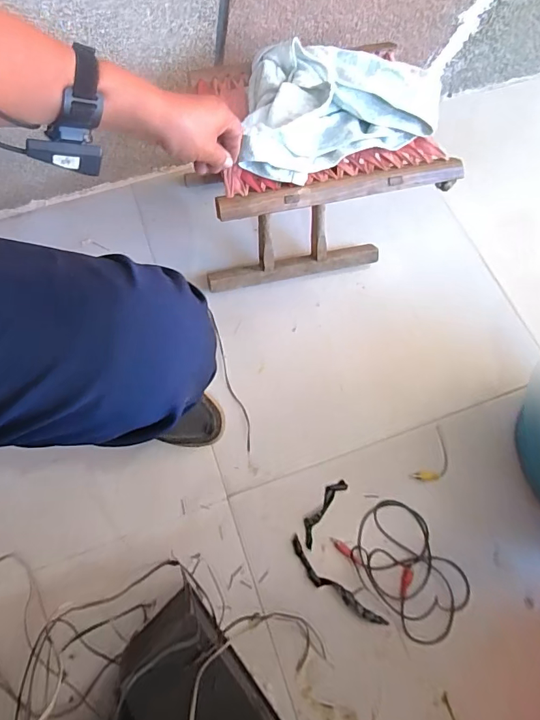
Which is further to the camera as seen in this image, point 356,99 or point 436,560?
point 436,560

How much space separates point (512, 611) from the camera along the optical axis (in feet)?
2.713

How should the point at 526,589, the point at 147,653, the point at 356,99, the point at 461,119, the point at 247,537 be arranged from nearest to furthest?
the point at 356,99
the point at 147,653
the point at 247,537
the point at 526,589
the point at 461,119

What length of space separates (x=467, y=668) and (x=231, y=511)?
363mm

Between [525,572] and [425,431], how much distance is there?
211 millimetres

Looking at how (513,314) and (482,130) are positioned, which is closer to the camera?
(513,314)

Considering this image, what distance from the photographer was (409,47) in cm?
73.1

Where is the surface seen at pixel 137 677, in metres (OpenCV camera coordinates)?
(-0.180, 0.361, 0.652)

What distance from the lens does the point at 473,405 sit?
2.747ft

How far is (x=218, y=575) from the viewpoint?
0.720 m

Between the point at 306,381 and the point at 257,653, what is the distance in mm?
355

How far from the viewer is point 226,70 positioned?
0.542 m

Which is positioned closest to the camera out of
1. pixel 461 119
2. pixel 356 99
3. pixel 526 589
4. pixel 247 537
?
pixel 356 99

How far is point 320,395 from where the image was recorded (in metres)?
0.804

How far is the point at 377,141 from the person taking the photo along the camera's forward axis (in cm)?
54.6

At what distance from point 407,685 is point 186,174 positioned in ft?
2.760

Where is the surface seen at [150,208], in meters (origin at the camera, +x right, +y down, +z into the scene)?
(-0.244, -0.315, 0.818)

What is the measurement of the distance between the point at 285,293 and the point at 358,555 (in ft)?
1.312

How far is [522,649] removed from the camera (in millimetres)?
822

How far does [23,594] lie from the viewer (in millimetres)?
677

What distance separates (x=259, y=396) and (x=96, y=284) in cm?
52.0

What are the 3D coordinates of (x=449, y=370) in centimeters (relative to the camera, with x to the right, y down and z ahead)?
(27.8, -1.3, 84.0)

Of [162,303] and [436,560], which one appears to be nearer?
[162,303]
